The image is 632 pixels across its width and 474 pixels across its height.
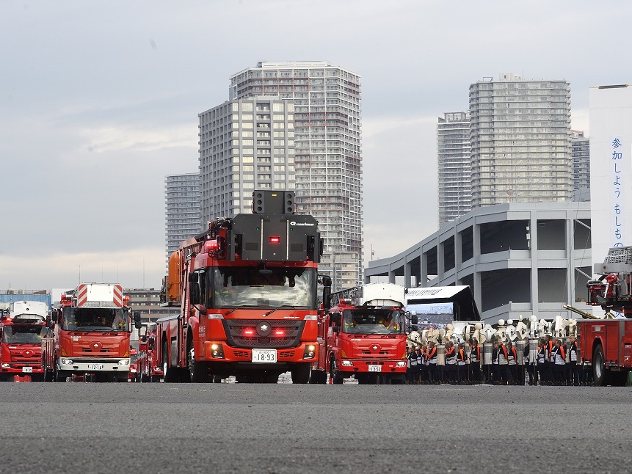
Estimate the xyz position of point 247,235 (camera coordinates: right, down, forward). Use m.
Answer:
(-1.33, -0.02, 23.24)

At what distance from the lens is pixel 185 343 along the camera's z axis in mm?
25935

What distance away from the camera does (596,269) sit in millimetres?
27699

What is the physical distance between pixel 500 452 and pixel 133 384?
50.2 feet

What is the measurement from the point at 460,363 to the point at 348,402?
22.3m

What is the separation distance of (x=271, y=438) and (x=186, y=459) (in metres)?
1.57

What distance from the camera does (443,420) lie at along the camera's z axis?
1123cm

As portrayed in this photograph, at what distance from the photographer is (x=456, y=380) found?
3616cm

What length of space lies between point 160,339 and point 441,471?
24.5m

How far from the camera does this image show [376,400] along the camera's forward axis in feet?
50.4

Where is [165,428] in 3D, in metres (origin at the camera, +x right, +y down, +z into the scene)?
(-1.27, 1.61, 10.05)

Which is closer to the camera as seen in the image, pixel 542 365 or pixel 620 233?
pixel 542 365

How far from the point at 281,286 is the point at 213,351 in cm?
189

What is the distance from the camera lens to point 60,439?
8.98m

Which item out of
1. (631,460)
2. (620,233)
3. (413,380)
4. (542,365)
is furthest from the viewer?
(620,233)

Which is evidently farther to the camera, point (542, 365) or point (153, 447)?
point (542, 365)

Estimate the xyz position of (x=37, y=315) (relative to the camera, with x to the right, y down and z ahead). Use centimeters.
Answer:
(-979, 277, 4208)

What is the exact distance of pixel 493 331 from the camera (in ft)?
126

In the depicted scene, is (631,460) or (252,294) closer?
(631,460)

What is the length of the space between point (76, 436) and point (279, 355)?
15.0 metres

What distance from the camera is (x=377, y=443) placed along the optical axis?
8746mm

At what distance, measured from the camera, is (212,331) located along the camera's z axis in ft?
78.2

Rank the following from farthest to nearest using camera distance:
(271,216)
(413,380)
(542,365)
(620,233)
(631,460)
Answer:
(620,233) → (413,380) → (542,365) → (271,216) → (631,460)
